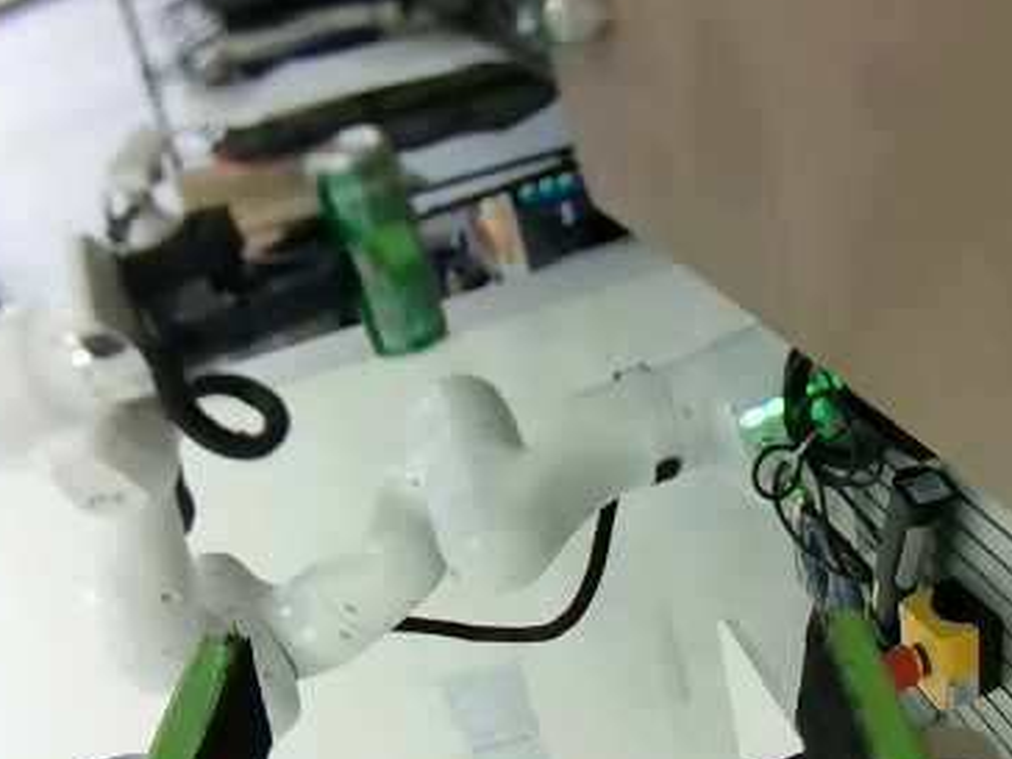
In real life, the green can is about 5.3 inches long.
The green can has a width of 1.6 inches.
